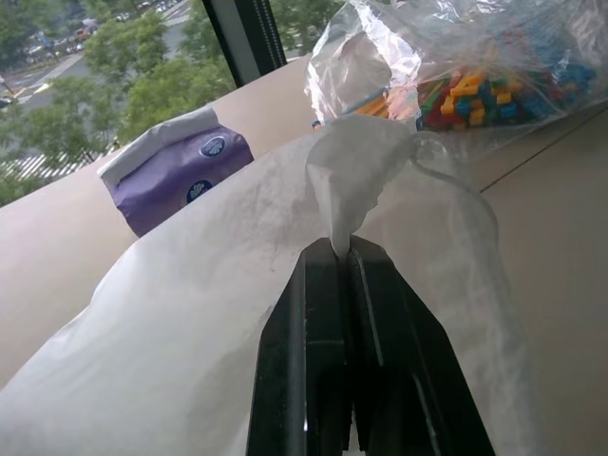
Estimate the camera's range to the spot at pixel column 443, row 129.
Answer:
The camera is 0.315 metres from the spot at pixel column 443, row 129.
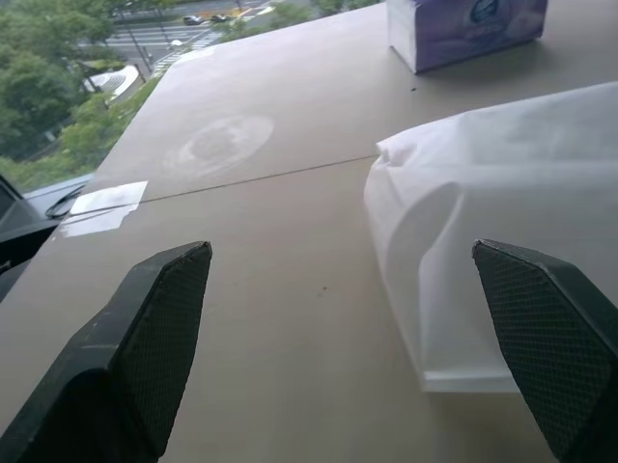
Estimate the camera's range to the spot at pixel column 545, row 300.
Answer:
The camera is 0.072 metres from the spot at pixel column 545, row 300.
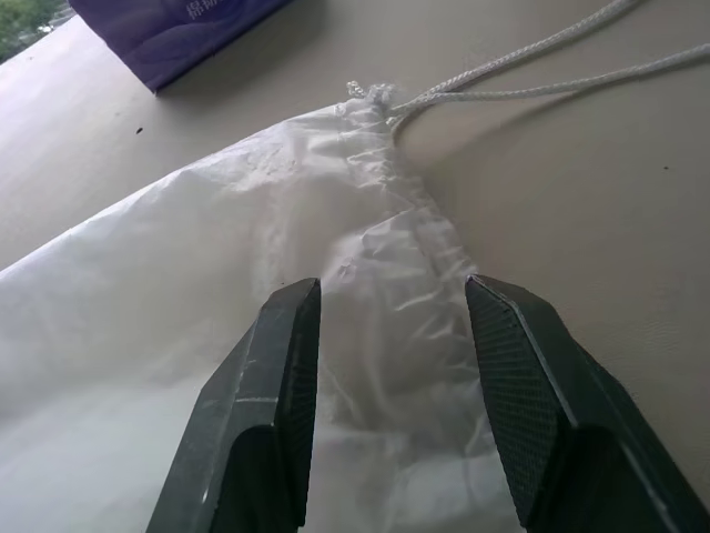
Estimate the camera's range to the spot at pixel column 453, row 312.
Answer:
The camera is 0.109 metres from the spot at pixel column 453, row 312.
